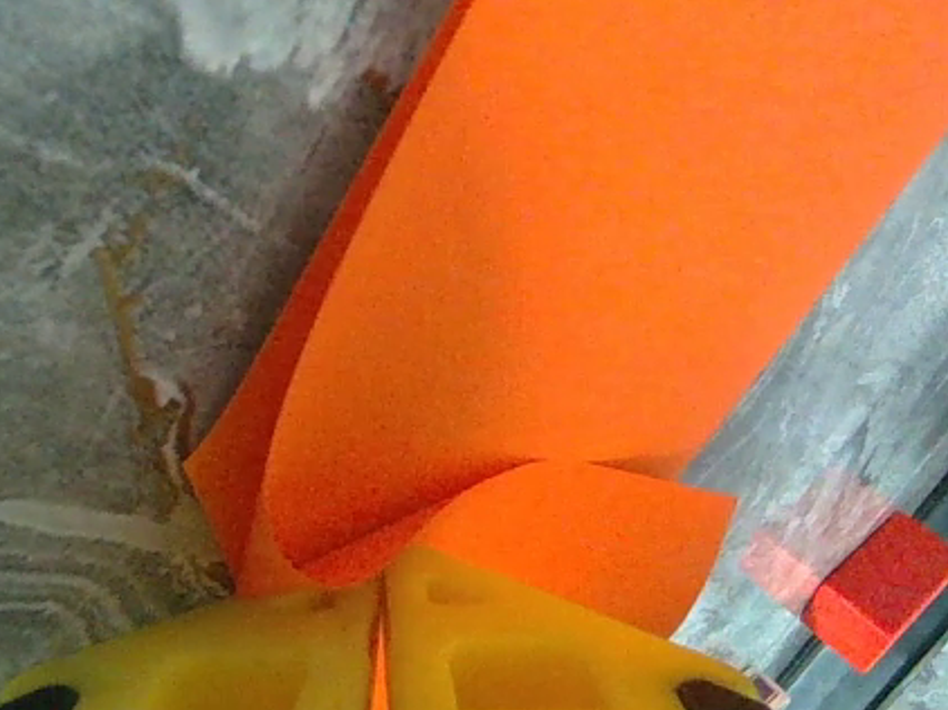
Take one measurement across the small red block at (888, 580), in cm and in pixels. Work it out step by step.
Physical span ≈ 6.5 cm
Opposite edges: (829, 646), (933, 531)
Span in pixels = √((933 - 829)² + (646 - 531)²) = 155 px
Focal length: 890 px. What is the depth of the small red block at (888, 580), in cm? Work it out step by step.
Distance from the camera = focal length · physical span / span in pixels = 890 · 6.5 / 155 = 37.3 cm
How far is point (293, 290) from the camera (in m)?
0.061
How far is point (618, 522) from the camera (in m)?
0.125
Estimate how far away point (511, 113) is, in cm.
6.4
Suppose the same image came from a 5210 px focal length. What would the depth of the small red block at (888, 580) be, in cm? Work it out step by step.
Distance from the camera = focal length · physical span / span in pixels = 5210 · 6.5 / 155 = 218.5 cm
